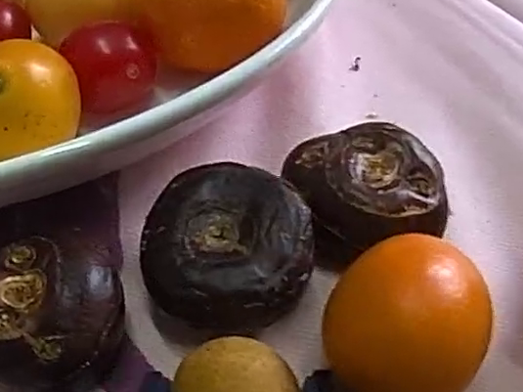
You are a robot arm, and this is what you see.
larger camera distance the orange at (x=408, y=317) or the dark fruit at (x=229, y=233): The dark fruit
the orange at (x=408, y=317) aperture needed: 1.4in
